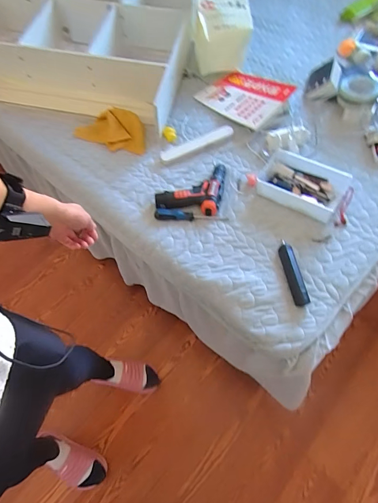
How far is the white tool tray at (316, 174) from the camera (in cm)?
94.2
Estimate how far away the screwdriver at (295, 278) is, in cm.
80.7
